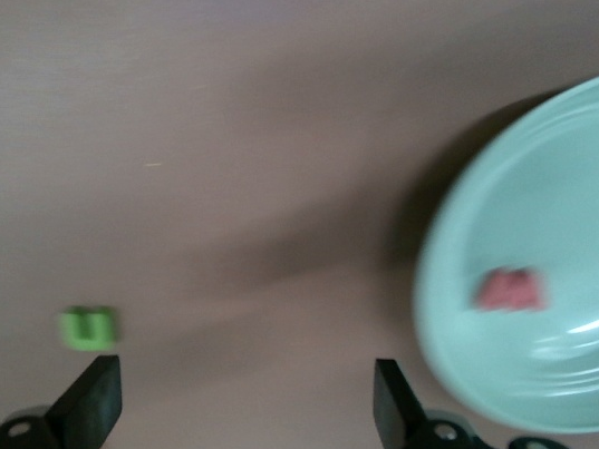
<question>Depth comparison between the green plate at pixel (455, 310) and pixel (358, 42): which is farther?</question>
<answer>The green plate at pixel (455, 310).</answer>
<question>Tell me the distance from the camera to pixel (453, 374). No need to be exact.</question>
<answer>Approx. 24 cm.</answer>
<question>need distance the green plate at pixel (455, 310) to pixel (479, 206)
No need to be exact.</question>
<answer>Approx. 6 cm.</answer>
<question>Would you say pixel (479, 206) or pixel (158, 443) is farther from the camera?</question>
<answer>Pixel (158, 443).</answer>
<question>Let me know the depth of pixel (463, 256). No need to be exact.</question>
<answer>Approx. 23 cm.</answer>
